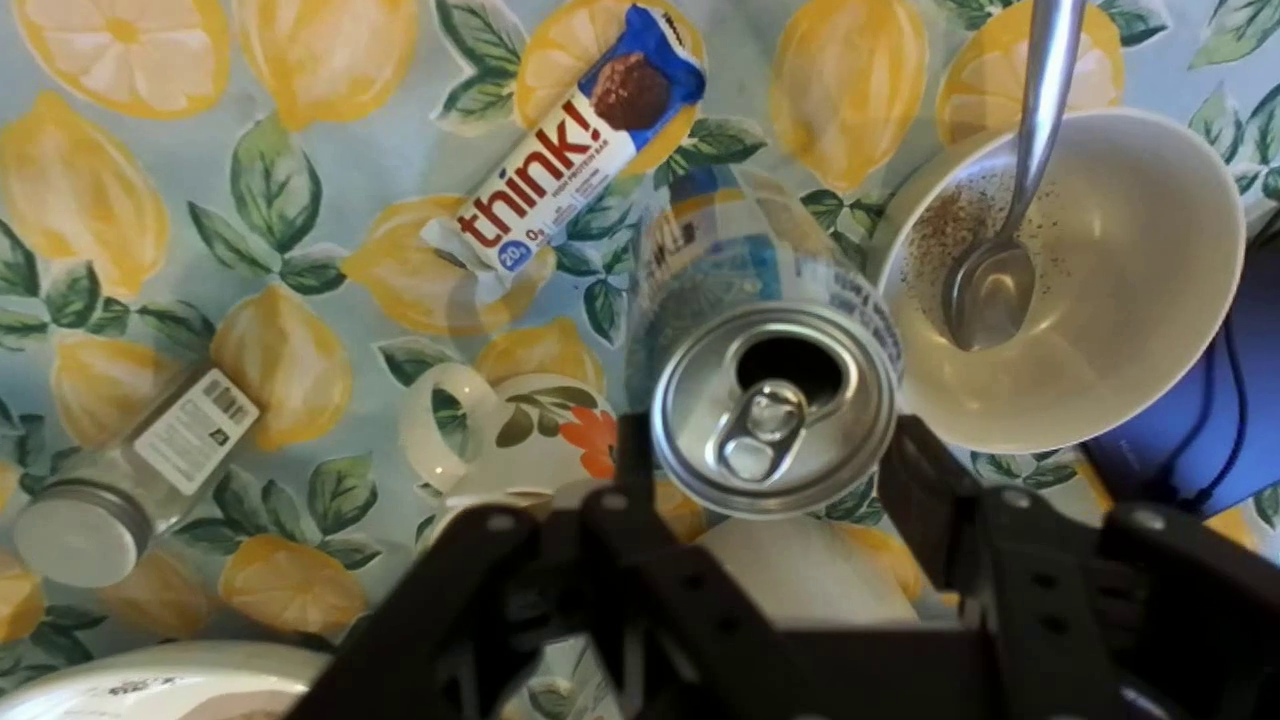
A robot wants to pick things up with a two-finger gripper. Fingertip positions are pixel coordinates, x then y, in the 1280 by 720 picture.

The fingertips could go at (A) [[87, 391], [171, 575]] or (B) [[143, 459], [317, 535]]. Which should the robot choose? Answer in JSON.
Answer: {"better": "A", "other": "finger_hits_object"}

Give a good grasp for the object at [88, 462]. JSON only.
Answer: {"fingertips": [[46, 443], [196, 540]]}

